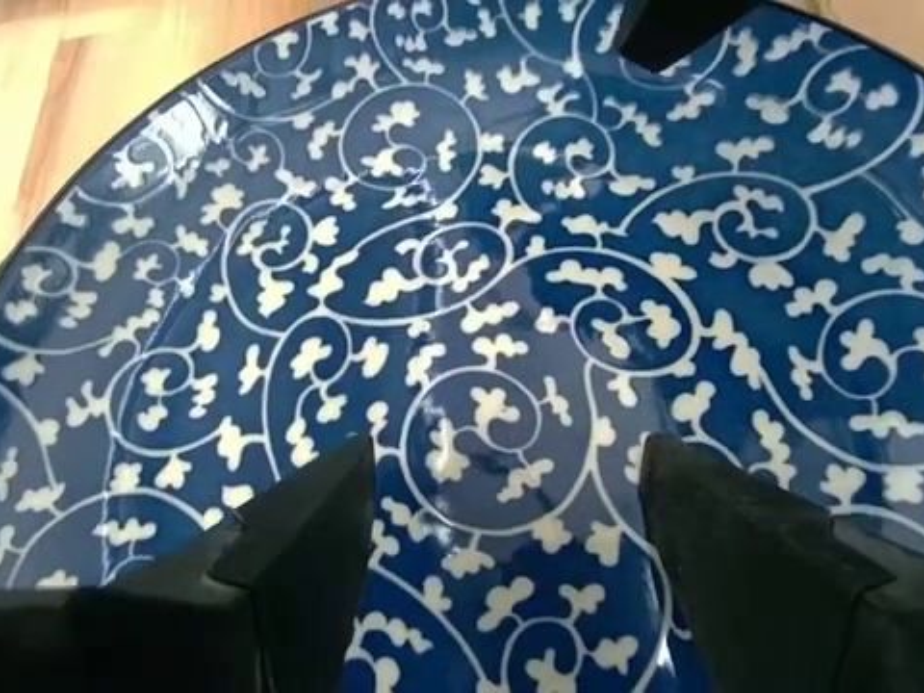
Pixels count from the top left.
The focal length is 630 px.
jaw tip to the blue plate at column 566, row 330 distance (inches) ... 1.1
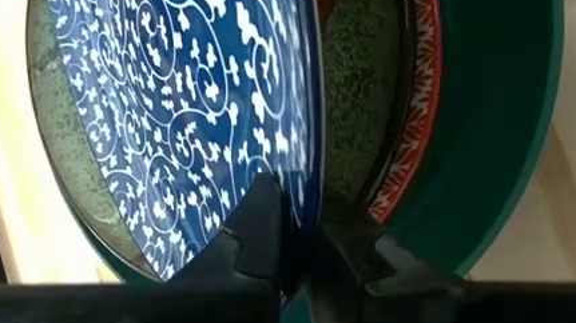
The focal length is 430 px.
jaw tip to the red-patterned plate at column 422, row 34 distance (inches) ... 2.8
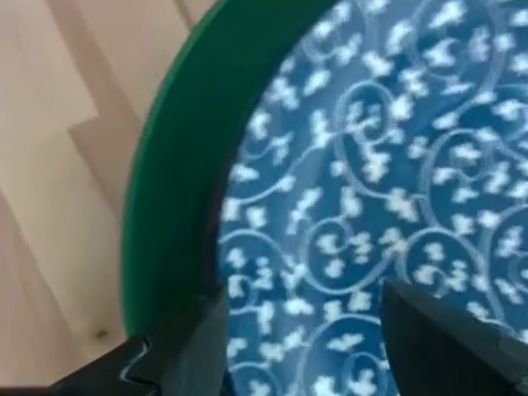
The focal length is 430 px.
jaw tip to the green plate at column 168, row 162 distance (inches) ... 2.2
